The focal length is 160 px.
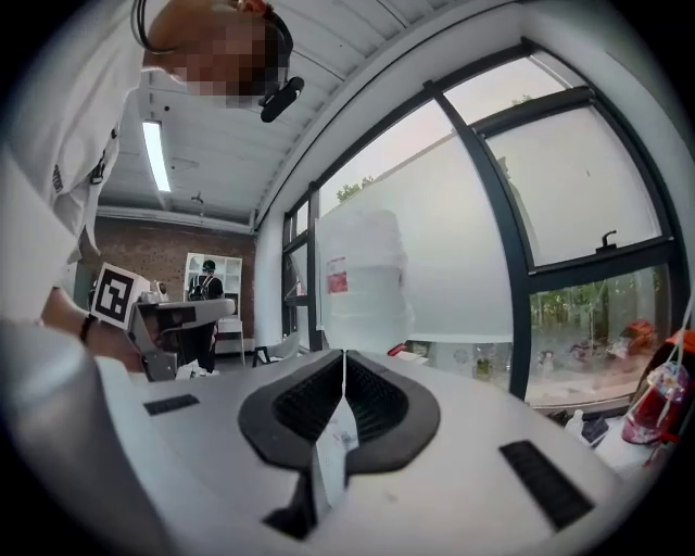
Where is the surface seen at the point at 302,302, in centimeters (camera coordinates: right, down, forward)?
(-54.0, 34.9, 190.3)

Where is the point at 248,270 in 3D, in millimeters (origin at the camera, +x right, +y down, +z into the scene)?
(-1969, -46, 2960)

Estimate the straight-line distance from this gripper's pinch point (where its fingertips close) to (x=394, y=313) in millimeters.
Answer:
350

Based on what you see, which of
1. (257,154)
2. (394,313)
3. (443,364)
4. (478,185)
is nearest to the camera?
(394,313)

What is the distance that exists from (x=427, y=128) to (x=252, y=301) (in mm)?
3550

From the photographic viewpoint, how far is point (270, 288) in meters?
2.32

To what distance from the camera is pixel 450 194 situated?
0.79 m

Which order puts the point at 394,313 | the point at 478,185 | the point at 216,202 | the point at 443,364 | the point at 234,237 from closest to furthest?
the point at 394,313, the point at 478,185, the point at 443,364, the point at 216,202, the point at 234,237

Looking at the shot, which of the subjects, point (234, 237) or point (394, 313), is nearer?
point (394, 313)

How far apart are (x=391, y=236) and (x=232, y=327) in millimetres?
2908

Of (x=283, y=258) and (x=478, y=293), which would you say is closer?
(x=478, y=293)

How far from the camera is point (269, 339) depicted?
2.16 m

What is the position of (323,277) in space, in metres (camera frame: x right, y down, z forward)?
(-0.264, 0.045, 1.747)

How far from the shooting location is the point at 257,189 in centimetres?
229.3

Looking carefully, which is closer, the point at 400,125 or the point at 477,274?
the point at 477,274

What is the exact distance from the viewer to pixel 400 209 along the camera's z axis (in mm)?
1045

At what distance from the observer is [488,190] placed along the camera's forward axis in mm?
574

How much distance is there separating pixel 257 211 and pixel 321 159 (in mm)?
1906

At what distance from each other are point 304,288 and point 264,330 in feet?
3.37

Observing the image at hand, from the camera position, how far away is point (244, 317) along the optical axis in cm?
278.8

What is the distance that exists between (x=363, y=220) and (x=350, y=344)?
1.116 feet

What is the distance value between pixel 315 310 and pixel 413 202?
134.7 cm

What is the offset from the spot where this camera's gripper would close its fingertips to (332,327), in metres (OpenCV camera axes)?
(-0.036, 0.106, 0.360)

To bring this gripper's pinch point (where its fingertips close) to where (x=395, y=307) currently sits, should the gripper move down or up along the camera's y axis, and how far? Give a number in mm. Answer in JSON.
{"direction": "down", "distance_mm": 40}

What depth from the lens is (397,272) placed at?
0.44 meters

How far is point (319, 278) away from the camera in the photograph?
5.776 ft

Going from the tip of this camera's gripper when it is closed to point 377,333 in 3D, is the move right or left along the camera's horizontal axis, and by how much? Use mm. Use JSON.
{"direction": "right", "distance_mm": 86}
